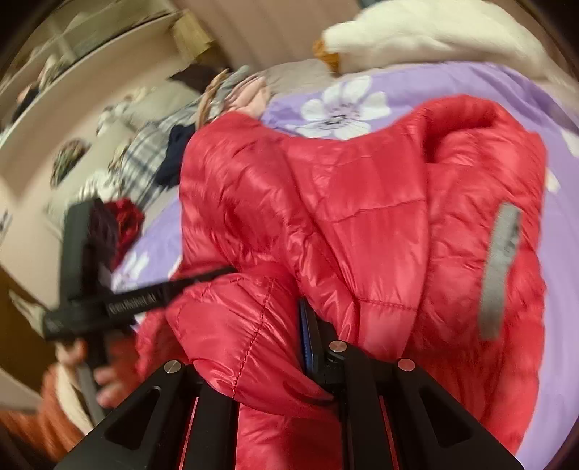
[request] Pixel (296, 62) closer than pixel (292, 114)? Yes or no?
[reply] No
[request] Let me know the depth of pixel (123, 243). Round it.
[reply] About 61 cm
[request] Of pixel (394, 390) and pixel (156, 111), which sits deeper in the scene?
[reply] Pixel (156, 111)
[request] Pixel (149, 261) vs pixel (140, 88): is the first one farther from the camera? Yes or no?
[reply] No
[request] How far does pixel (296, 62) sit from pixel (292, 114)? Round it.
[reply] About 84 cm
[request] Distance, pixel (123, 243) to pixel (149, 261)? Round it.
[reply] About 30 cm
